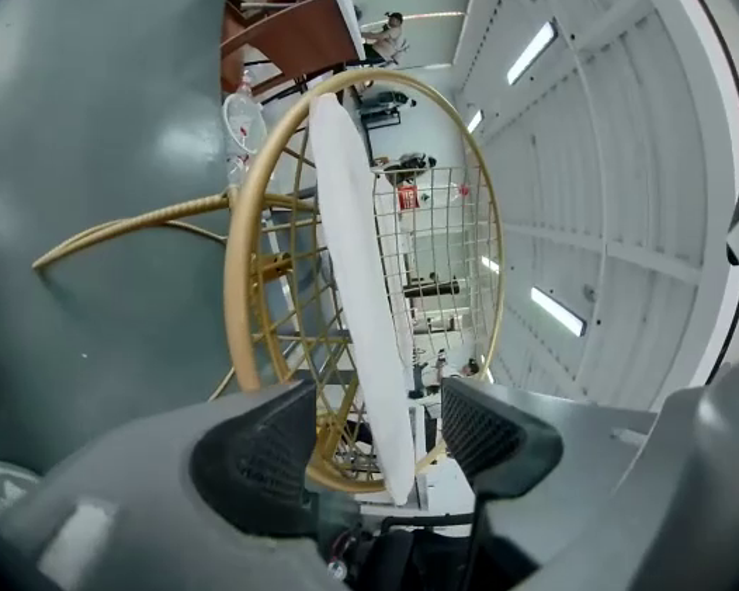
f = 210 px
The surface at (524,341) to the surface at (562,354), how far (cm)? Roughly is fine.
119 centimeters
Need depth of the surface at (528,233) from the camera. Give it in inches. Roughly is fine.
109 inches
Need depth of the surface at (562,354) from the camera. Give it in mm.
2315 millimeters
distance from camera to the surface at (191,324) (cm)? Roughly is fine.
43 centimeters
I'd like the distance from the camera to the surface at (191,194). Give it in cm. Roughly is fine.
44 centimeters
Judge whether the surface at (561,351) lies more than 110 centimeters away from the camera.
Yes
